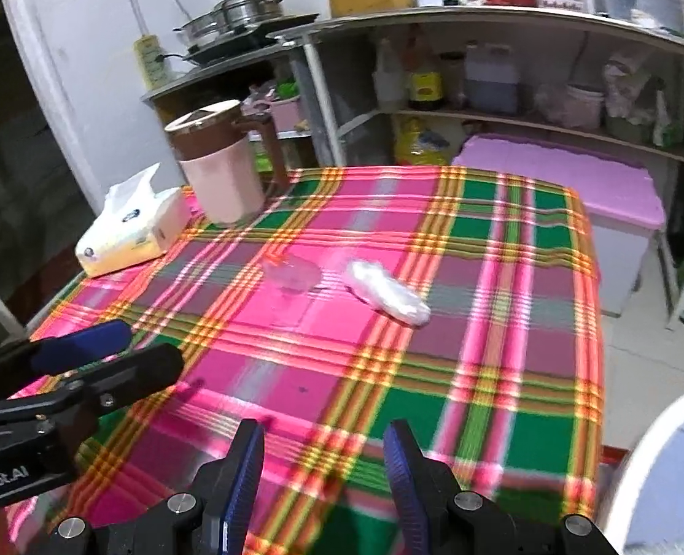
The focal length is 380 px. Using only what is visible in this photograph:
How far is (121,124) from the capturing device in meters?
1.16

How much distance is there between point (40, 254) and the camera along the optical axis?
2.08 m

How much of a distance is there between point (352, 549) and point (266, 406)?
104 mm

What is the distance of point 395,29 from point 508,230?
98.1cm

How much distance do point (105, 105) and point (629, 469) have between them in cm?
155.6

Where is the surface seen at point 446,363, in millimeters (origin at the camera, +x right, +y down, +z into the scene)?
(64, 51, 219)

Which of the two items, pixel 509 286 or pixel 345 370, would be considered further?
pixel 509 286

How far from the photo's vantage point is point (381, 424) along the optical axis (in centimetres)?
19.6

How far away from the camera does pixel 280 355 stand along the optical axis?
252 millimetres

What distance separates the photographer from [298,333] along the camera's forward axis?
0.869ft

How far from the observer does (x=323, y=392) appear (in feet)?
0.72

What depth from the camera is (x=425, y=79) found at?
102.5cm

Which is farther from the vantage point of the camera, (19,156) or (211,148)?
(19,156)

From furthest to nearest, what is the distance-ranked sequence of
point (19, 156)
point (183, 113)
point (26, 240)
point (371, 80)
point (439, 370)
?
1. point (26, 240)
2. point (19, 156)
3. point (183, 113)
4. point (371, 80)
5. point (439, 370)

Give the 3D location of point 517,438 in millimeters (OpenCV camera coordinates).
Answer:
(94, 81, 170)

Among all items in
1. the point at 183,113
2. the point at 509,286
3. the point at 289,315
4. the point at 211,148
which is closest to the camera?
the point at 509,286

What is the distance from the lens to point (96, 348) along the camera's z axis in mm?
164

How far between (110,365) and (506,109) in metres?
1.15

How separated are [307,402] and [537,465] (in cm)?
13.7

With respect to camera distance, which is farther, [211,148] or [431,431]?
[211,148]

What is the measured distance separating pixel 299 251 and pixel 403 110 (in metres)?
0.96

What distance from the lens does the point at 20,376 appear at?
13.2cm

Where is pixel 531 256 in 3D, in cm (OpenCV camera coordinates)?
(15.4, -2.2, 28.1)
